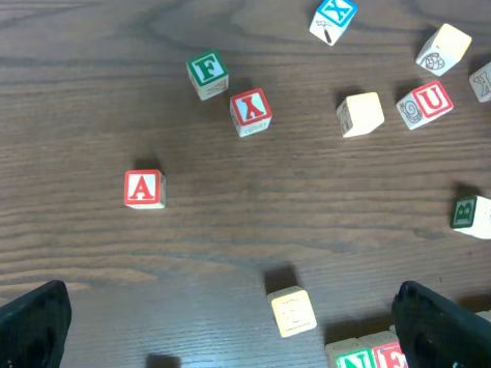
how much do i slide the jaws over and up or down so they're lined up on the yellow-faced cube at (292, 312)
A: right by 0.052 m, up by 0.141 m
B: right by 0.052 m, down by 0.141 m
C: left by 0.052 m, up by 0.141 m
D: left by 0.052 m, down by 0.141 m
B
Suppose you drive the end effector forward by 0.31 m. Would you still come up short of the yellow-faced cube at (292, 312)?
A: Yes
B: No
B
